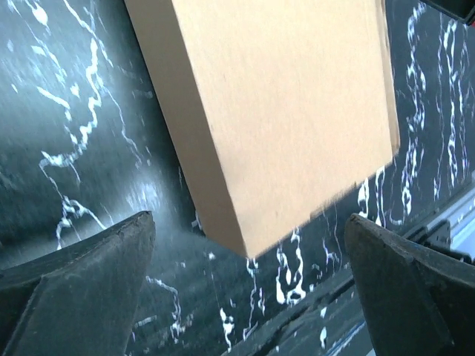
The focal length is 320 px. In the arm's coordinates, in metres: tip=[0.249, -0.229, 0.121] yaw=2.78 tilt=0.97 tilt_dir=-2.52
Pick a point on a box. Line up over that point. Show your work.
Box: pixel (269, 68)
Spot straight below the gripper: (158, 191)
Gap right in the image ≈ 0.048 m
Gap up in the image ≈ 0.081 m
Image right, in the arm's axes = (cos(yaw), sin(yaw)) = (cos(2.78), sin(2.78)) = (-0.935, 0.354)
Image up, in the arm's axes = (-sin(yaw), cos(yaw)) = (-0.354, -0.935)
Move = gap right · image right + gap up · image up = 0.048 · (-0.935, 0.354) + 0.081 · (-0.354, -0.935) = (-0.074, -0.059) m
Goal = tip + move = (0.249, -0.229) + (-0.074, -0.059) = (0.175, -0.288) m
Length of the move = √((-0.074)² + (-0.059)²) = 0.095 m
Already lined up (within 0.02 m)? 0.095 ≥ 0.02, so no
